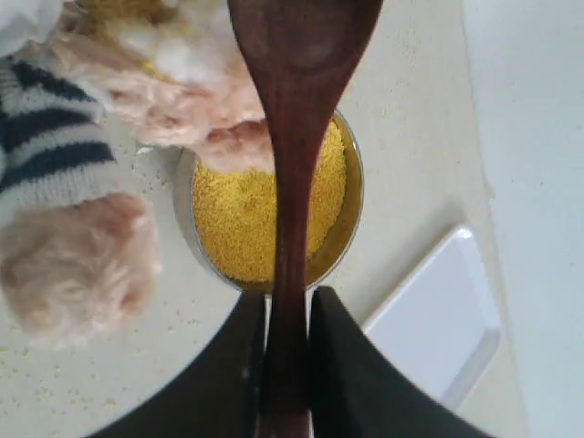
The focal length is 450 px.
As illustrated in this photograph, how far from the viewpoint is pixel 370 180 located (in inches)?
16.87

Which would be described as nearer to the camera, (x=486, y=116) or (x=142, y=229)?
(x=142, y=229)

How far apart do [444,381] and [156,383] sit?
358 mm

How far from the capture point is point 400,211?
45.9 centimetres

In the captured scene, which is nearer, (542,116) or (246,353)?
(246,353)

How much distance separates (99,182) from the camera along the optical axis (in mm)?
153

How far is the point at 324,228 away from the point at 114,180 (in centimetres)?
19.8

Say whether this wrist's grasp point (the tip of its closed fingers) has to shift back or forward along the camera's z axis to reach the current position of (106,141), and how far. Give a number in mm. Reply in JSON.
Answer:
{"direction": "forward", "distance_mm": 44}

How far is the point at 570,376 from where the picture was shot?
0.579m

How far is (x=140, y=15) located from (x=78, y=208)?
0.072 meters

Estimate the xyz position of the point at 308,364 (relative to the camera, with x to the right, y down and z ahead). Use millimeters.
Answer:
(4, 36, 100)

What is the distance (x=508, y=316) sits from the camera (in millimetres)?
617

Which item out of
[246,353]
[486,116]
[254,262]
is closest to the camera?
[246,353]

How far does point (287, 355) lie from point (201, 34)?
0.129 metres

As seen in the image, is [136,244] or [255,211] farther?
[255,211]

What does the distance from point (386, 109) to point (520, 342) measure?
0.404 metres

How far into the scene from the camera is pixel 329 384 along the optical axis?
3.43 inches

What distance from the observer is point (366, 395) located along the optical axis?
0.072m

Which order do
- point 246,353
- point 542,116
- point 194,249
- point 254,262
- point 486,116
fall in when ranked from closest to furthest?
point 246,353, point 194,249, point 254,262, point 542,116, point 486,116

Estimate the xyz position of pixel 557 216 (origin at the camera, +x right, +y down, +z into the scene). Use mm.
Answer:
(300, 18, 511)

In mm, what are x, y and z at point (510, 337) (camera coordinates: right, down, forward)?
(303, 188, 625)

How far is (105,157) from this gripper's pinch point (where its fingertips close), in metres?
0.089

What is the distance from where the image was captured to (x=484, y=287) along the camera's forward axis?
566 mm

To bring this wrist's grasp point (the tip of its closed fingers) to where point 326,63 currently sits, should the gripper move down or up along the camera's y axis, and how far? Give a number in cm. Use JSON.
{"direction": "up", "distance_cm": 6.3}

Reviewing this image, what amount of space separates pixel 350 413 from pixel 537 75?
49.6 centimetres

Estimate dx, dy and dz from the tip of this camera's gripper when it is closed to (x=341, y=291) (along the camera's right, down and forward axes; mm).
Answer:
(48, 52, 293)

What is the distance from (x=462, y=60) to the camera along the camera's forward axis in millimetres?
510
